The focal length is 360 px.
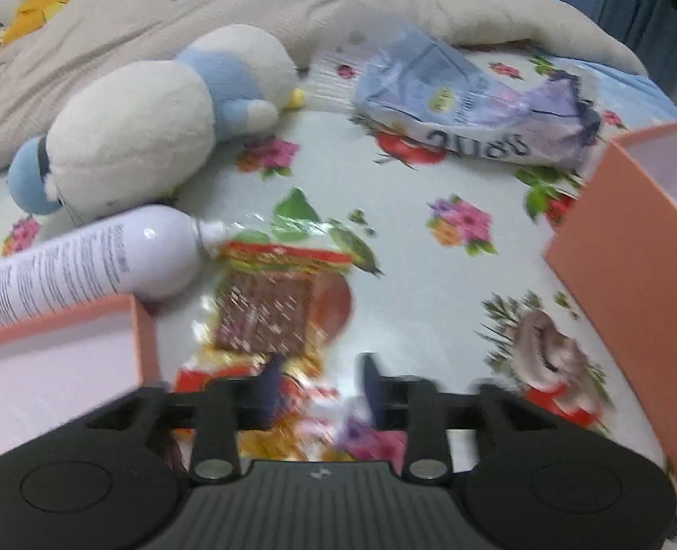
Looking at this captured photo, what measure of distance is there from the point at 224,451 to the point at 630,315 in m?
0.258

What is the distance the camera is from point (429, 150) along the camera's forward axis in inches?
12.33

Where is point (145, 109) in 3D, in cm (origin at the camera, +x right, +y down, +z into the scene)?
(-11.9, -10.3, 18.5)

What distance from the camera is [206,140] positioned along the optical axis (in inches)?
8.58

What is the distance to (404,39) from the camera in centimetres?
32.5

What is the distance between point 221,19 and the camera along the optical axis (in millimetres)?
307

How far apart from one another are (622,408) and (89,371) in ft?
1.222

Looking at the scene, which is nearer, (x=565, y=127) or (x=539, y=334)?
(x=539, y=334)

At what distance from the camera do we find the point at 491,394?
0.094 meters

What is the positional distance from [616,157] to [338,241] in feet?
0.657

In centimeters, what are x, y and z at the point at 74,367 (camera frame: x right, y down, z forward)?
(-17.6, 6.2, 19.0)

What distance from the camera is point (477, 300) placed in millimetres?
236

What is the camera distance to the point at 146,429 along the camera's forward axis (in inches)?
2.60

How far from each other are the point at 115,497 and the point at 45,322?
8.16 inches

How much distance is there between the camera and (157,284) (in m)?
0.199

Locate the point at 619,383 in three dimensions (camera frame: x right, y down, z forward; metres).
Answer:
(0.211, 0.080, 0.201)

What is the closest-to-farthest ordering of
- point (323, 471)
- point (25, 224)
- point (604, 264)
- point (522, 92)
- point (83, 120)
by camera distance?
1. point (323, 471)
2. point (83, 120)
3. point (604, 264)
4. point (25, 224)
5. point (522, 92)

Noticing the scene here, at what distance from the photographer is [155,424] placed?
0.071m

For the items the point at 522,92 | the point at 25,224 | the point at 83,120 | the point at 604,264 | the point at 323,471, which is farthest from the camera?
the point at 522,92

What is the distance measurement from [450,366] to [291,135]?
0.241m

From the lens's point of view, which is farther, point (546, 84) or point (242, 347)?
point (546, 84)

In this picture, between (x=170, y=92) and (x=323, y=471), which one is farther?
(x=170, y=92)

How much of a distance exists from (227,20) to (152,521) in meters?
0.422
